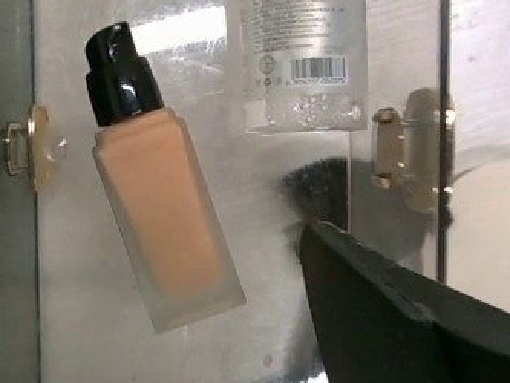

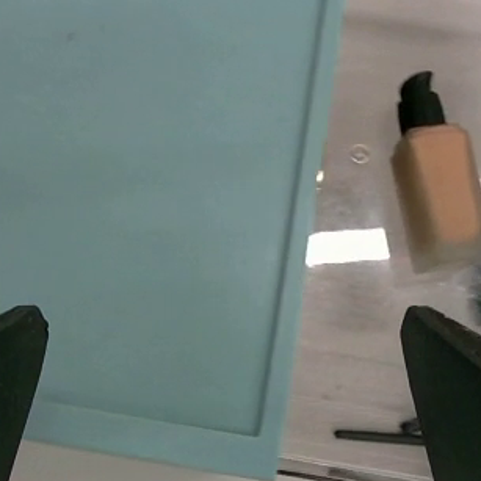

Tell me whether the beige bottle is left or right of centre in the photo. Right
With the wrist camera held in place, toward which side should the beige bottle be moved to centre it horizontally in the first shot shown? Right
